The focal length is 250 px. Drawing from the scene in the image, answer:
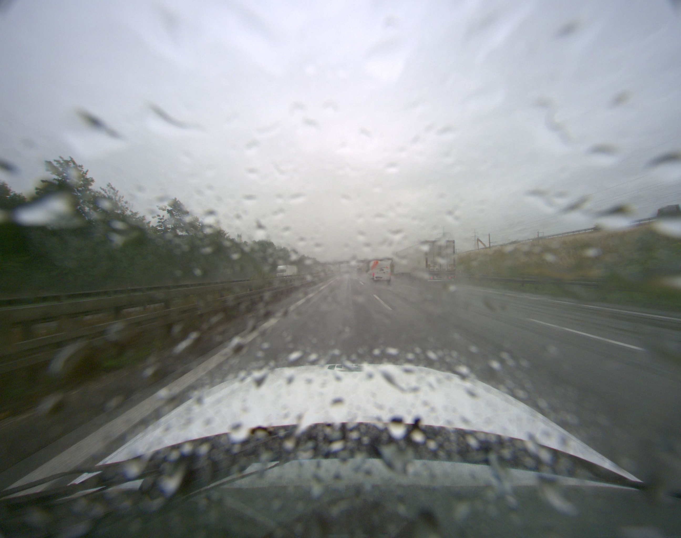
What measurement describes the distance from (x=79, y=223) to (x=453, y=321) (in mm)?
41795

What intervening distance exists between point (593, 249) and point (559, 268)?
2.69m

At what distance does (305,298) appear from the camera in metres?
14.3

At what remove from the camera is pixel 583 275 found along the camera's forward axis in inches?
663

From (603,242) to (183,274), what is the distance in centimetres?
5363

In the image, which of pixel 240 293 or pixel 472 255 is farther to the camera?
pixel 472 255

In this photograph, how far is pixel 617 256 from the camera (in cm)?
1640

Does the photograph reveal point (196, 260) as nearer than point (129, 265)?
No

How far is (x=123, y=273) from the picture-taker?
32.9m

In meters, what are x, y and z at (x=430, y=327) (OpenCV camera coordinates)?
(7.21, 5.03, 21.48)

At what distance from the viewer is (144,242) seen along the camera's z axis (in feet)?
127

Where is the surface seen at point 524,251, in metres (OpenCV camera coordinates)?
(20.00, -1.78, 28.47)

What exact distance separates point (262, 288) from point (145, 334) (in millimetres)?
7323

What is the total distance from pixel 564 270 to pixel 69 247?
45.8m

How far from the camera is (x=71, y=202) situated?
27515 mm

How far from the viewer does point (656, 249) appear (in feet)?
48.4

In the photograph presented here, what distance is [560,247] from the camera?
75.9 ft

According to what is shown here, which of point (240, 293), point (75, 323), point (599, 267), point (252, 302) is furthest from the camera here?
point (599, 267)

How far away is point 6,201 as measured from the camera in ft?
72.2

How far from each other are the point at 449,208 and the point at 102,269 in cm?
3553

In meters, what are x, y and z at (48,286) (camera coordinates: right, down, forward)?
(-28.31, 1.80, 24.32)

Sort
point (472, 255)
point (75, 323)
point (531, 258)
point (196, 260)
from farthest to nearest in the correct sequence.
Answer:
point (196, 260), point (531, 258), point (472, 255), point (75, 323)
